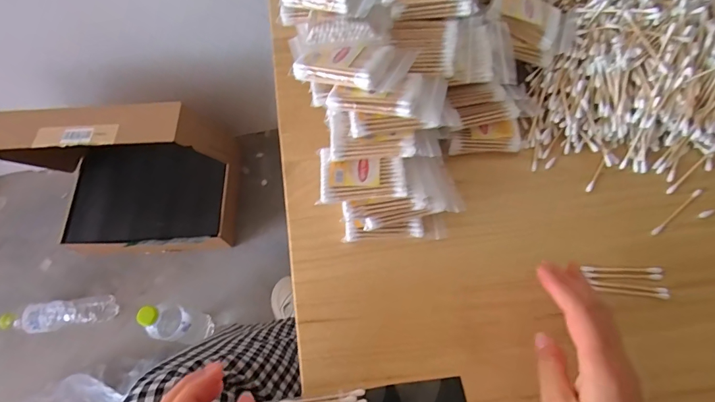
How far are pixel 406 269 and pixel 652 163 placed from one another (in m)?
0.273

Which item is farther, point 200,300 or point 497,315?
point 200,300

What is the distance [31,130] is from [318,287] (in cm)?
63.7

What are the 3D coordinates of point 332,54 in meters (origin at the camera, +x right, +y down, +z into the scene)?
(-0.021, -0.125, 0.339)

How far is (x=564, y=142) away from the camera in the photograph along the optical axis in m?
0.409

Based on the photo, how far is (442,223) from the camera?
373 mm

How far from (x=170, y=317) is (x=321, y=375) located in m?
0.560

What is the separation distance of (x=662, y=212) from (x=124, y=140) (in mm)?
751

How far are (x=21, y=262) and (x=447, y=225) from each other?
1.038 m

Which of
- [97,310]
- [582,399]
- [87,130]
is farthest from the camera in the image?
[97,310]

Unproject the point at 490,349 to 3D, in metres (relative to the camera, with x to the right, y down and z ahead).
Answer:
(0.113, 0.125, 0.335)

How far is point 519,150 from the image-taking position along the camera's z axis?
1.329 feet

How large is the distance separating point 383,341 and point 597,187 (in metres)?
0.259

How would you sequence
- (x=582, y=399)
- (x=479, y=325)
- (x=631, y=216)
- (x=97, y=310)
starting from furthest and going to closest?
(x=97, y=310) → (x=631, y=216) → (x=479, y=325) → (x=582, y=399)

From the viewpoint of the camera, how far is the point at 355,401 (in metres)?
0.319

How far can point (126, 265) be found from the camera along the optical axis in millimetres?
911

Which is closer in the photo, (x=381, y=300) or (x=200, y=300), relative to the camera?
(x=381, y=300)

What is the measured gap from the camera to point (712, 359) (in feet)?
1.075

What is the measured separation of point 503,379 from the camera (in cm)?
32.4

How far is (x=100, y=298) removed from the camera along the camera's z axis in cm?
86.6

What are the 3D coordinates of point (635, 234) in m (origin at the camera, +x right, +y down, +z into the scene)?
(0.262, 0.032, 0.373)

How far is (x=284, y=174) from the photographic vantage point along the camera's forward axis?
1.339 ft

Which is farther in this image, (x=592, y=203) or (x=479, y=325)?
(x=592, y=203)
